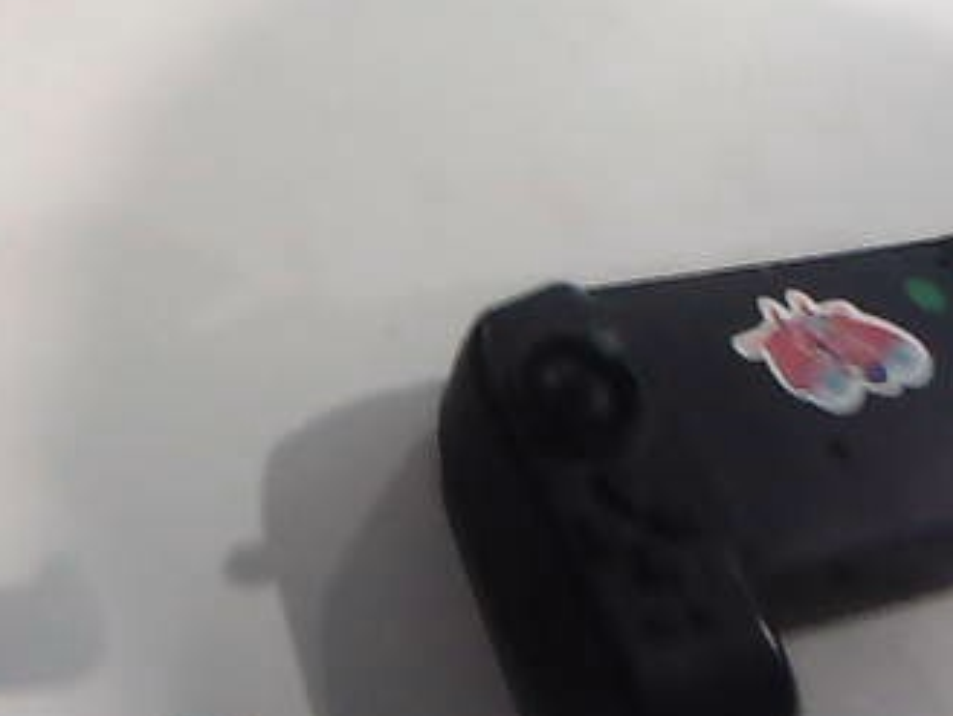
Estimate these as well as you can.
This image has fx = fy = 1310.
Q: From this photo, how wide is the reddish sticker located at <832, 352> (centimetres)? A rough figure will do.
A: 4
